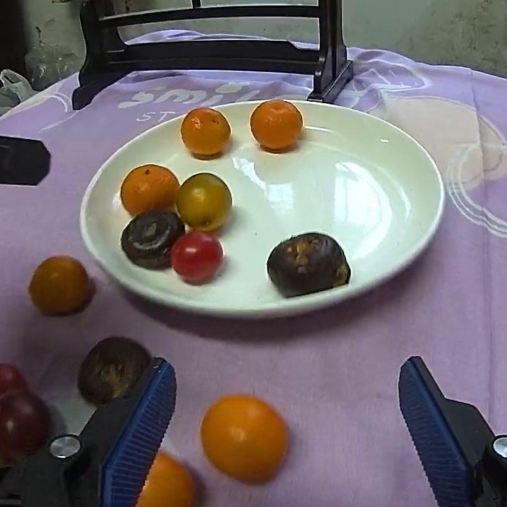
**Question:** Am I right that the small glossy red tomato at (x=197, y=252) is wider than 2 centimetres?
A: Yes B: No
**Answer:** A

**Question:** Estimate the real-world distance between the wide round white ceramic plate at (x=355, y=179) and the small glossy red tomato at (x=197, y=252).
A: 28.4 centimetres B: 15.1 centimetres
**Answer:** B

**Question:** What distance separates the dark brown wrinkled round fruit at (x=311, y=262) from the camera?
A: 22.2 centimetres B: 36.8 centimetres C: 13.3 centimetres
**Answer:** A

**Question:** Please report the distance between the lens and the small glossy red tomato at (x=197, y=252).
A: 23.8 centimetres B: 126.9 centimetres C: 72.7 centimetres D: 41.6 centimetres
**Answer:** A

